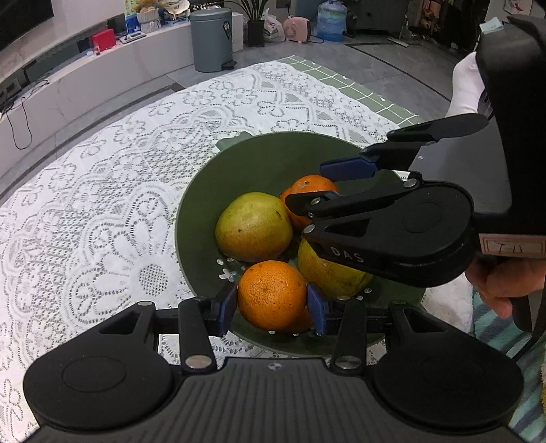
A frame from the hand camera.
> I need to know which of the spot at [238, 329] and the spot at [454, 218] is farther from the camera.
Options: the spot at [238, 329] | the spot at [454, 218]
the spot at [238, 329]
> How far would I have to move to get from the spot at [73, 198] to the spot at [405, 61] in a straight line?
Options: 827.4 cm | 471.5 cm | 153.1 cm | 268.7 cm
268.7 cm
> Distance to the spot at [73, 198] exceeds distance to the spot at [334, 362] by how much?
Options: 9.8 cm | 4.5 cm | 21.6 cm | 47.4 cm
21.6 cm
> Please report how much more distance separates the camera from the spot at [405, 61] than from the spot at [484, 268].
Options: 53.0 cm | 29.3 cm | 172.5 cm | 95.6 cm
172.5 cm
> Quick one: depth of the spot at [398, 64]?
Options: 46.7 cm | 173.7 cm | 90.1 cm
173.7 cm
